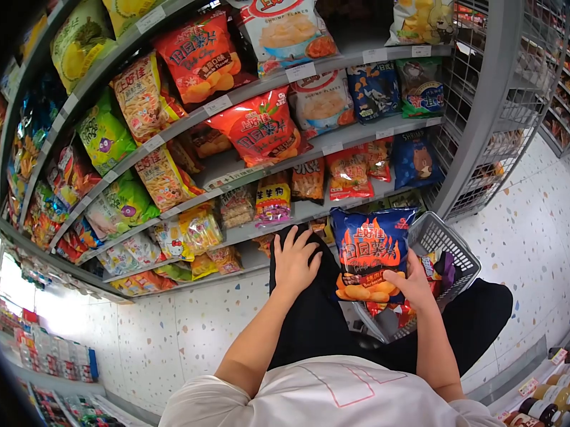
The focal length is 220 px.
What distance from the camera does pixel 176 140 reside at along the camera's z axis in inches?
21.61

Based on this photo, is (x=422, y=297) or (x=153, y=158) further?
(x=153, y=158)

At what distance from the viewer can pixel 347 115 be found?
0.50 m

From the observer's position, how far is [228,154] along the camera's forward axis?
628 millimetres

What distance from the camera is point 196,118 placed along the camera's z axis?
1.256 ft

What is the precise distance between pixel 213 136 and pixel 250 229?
33.9cm

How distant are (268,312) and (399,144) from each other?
60.4 centimetres

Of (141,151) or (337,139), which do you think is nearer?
(141,151)

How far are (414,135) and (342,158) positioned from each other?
0.25 m

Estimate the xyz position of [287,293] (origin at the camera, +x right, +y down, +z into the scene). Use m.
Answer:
(0.004, 0.164, 0.434)

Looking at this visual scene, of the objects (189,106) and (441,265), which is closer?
(189,106)

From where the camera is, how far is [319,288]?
0.49 m

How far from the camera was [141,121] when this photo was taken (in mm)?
346

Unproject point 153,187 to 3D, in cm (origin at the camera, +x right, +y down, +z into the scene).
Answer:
(-36.9, -7.2, 53.0)

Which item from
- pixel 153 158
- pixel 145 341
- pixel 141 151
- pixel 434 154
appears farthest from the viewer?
pixel 145 341

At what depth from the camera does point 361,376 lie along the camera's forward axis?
0.726 ft

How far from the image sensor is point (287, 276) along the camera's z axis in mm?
454

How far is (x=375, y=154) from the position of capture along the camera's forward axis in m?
0.65

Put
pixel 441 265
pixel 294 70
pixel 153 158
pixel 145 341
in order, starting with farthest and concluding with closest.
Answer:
pixel 145 341
pixel 441 265
pixel 153 158
pixel 294 70

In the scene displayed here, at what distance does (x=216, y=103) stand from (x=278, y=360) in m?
0.58

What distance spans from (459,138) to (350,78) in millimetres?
358

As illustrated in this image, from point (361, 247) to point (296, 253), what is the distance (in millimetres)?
143

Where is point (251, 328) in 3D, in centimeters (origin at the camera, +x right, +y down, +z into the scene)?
(-7.1, 22.6, 38.9)
